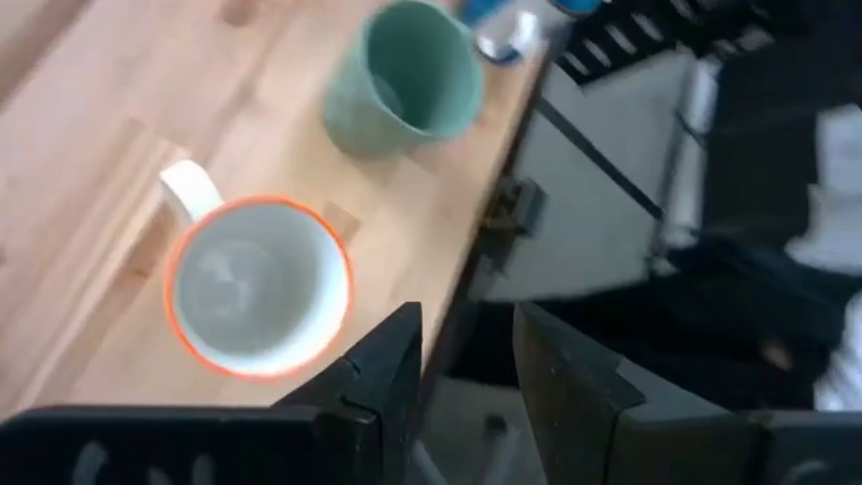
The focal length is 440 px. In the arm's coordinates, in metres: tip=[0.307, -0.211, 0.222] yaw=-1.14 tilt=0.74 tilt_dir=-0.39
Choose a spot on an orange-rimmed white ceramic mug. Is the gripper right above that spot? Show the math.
Orange-rimmed white ceramic mug: pixel (256, 286)
Going straight down, the gripper lands at: (270, 308)
Offset right in the picture: about -0.008 m
Offset up in the picture: about 0.015 m
Picture right, in the arm's axes = (cos(yaw), sin(yaw)) = (cos(-1.14), sin(-1.14)) = (0.418, -0.909)
Picture up, in the arm's axes = (-sin(yaw), cos(yaw)) = (0.909, 0.418)
Move = offset right * picture right + offset up * picture up = -0.008 * (0.418, -0.909) + 0.015 * (0.909, 0.418) = (0.010, 0.014) m
Goal = tip + move = (0.307, -0.211) + (0.010, 0.014) = (0.317, -0.197) m
Distance to move = sqrt(0.010^2 + 0.014^2) = 0.017 m
Lined up (within 0.02 m)? 0.017 < 0.02, so yes
